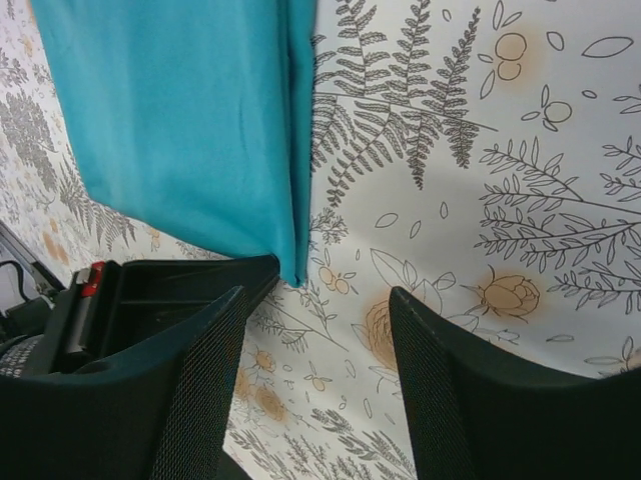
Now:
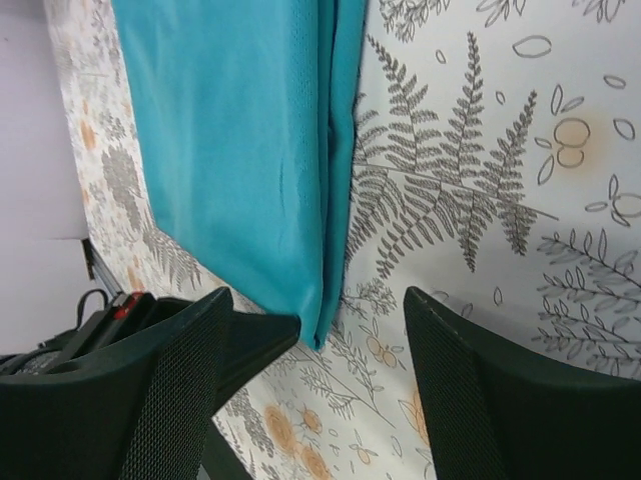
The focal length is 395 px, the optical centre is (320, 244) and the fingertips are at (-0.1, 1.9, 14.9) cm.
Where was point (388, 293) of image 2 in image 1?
[339, 221]
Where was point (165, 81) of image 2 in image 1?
[87, 22]
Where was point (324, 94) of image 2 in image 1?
[281, 19]
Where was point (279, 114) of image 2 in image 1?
[235, 46]
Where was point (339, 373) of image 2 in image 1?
[291, 308]
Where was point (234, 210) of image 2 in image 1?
[186, 159]
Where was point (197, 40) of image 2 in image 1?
out of view
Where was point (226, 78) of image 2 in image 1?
[167, 12]
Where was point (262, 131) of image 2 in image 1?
[215, 68]
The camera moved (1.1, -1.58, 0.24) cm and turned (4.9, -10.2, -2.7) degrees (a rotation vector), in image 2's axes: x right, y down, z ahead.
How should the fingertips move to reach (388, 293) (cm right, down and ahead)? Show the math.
Same point in image 1: (339, 221)
Lens distortion: small
Corrected for the turn = (339, 221) rotated by (-4.9, 10.2, 2.7) degrees = (411, 257)
Shift in y = 257 − 293 = -36 px
Pixels from centre = 257 − 244 = 13 px
Depth = (focal length × move down − pixels from centre × move ahead) ÷ shift = (395 × (-1.58) − 13 × 0.24) ÷ (-36) = (-624.1 − 3.12) ÷ (-36) = -627.22 ÷ (-36) = 17.4 cm
Right of the camera = (x − centre x) × depth ÷ focal length = (388 − 320) × 17.4 ÷ 395 = 3.0 cm
Down from the camera = (y − centre y) × depth ÷ focal length = (293 − 244) × 17.4 ÷ 395 = 2.2 cm
From the fingertips = (right, down, depth) − fingertips = (3.0, 2.2, 17.4) − (-0.1, 1.9, 14.9) = (3.1, 0.3, 2.5) cm
Between the fingers? no
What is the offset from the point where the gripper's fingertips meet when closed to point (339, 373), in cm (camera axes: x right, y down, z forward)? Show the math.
Same point in image 1: (291, 308)
Lens distortion: small
Corrected for the turn = (291, 308) rotated by (-4.9, 10.2, 2.7) degrees = (358, 344)
Shift in y = 344 − 373 = -29 px
Pixels from centre = 344 − 244 = 100 px
Depth = (focal length × move down − pixels from centre × move ahead) ÷ shift = (395 × (-1.58) − 100 × 0.24) ÷ (-29) = (-624.1 − 24) ÷ (-29) = -648.1 ÷ (-29) = 22.3 cm
Right of the camera = (x − centre x) × depth ÷ focal length = (339 − 320) × 22.3 ÷ 395 = 1.1 cm
Down from the camera = (y − centre y) × depth ÷ focal length = (373 − 244) × 22.3 ÷ 395 = 7.3 cm
From the fingertips = (right, down, depth) − fingertips = (1.1, 7.3, 22.3) − (-0.1, 1.9, 14.9) = (1.2, 5.4, 7.4) cm
Between the fingers? no
